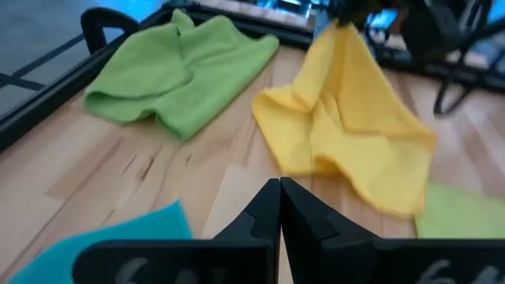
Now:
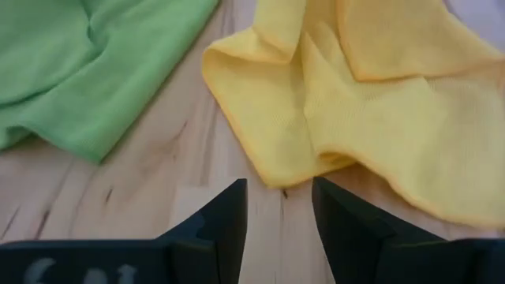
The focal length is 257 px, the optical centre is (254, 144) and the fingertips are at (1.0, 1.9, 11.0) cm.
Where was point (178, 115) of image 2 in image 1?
[233, 126]
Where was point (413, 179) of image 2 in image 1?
[366, 184]
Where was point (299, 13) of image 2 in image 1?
[319, 86]
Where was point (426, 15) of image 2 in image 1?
[389, 103]
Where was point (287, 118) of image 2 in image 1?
[299, 141]
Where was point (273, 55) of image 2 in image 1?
[299, 105]
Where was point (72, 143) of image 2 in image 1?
[175, 127]
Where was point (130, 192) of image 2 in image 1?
[200, 161]
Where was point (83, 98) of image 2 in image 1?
[180, 103]
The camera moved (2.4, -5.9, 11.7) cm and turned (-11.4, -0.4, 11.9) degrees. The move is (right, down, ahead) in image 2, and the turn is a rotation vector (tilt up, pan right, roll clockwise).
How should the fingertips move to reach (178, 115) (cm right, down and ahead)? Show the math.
Match in image 1: (233, 126)
Lens distortion: small
Without the rotation = (233, 126) rotated by (11.4, 0.4, -11.9) degrees = (225, 78)
Shift in x = 225 - 178 = 47 px
Pixels from centre = 225 - 254 = -29 px
Depth = (focal length * move right - pixels from centre * move ahead) / shift = (257 * 2.4 - (-29) * 11.7) / 47 = (616.8 - (-339.3)) / 47 = 956.1 / 47 = 20.3 cm
Right of the camera = (x - centre x) * depth / focal length = (178 - 254) * 20.3 / 257 = -6.0 cm
Down from the camera = (y - centre y) * depth / focal length = (115 - 144) * 20.3 / 257 = -2.3 cm
Offset = (right, down, depth) - fingertips = (-6.0, -2.3, 20.3) - (1.0, 1.9, 11.0) = (-7.0, -4.2, 9.3) cm
Would the fingertips close on that exact spot? no
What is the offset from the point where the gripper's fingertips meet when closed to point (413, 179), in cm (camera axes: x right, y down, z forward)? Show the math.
Match in image 1: (366, 184)
Lens distortion: small
Without the rotation = (366, 184) rotated by (11.4, 0.4, -11.9) degrees = (368, 109)
Shift in y = 109 - 179 = -70 px
Pixels from centre = 109 - 144 = -35 px
Depth = (focal length * move down - pixels from centre * move ahead) / shift = (257 * (-5.9) - (-35) * 11.7) / (-70) = (-1516.3 - (-409.5)) / (-70) = -1106.8 / (-70) = 15.8 cm
Right of the camera ≈ 9.9 cm
Down from the camera ≈ 2.2 cm
Offset = (right, down, depth) - fingertips = (9.9, 2.2, 15.8) - (1.0, 1.9, 11.0) = (8.9, 0.3, 4.8) cm
Would the fingertips close on that exact spot? no
